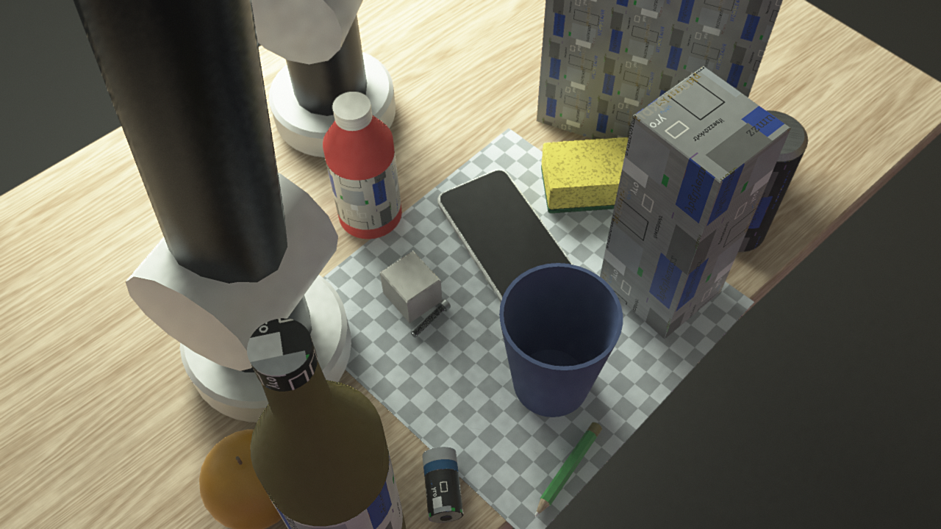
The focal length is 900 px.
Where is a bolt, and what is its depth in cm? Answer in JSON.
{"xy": [431, 317], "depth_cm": 76.2}
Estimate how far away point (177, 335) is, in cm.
65.2
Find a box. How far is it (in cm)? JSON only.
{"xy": [687, 197], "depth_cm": 61.5}
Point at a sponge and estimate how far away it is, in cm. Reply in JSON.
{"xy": [582, 174], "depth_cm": 80.8}
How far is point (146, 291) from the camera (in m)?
0.605
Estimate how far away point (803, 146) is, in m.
0.699
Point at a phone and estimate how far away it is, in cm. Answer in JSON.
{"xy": [499, 228], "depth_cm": 81.0}
